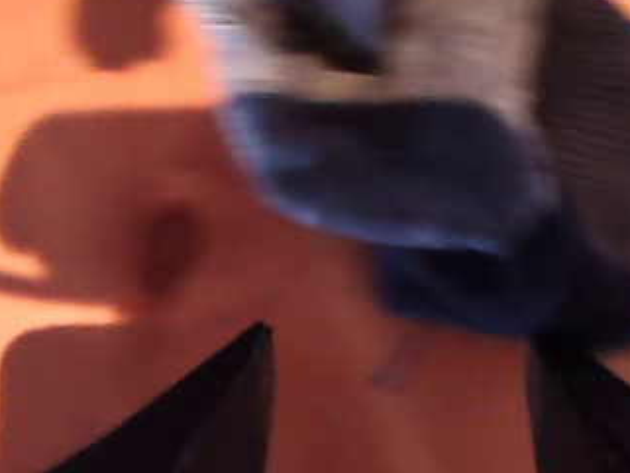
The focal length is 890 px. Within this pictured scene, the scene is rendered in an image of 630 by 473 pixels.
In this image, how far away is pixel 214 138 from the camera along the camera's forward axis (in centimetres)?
16.0

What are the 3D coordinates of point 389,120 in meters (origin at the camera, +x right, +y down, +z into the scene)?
(0.012, -0.018, 0.139)

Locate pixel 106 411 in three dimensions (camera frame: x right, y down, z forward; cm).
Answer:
(-3.4, 2.9, 15.4)

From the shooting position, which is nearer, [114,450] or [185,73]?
[114,450]

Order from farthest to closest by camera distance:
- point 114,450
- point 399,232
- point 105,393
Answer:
1. point 105,393
2. point 399,232
3. point 114,450

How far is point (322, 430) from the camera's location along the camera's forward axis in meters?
0.152

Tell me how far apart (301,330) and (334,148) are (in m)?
0.034

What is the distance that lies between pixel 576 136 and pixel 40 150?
9.3 centimetres

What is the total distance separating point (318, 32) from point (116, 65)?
0.141 ft

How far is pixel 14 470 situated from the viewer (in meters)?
0.153

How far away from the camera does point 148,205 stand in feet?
0.522

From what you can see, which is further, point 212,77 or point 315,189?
point 212,77

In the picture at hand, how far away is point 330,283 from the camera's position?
155mm

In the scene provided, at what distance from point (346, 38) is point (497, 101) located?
26 millimetres

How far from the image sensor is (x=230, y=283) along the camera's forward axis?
0.513ft

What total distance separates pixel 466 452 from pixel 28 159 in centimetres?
9.1

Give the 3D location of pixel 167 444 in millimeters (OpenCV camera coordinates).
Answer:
(-15, 22, 98)

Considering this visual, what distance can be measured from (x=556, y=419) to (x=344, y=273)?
5.2 cm

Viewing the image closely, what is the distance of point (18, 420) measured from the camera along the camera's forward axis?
154 millimetres

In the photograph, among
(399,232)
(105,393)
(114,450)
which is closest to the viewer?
(114,450)

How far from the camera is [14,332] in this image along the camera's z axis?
0.514 feet

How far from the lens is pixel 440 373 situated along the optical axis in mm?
152
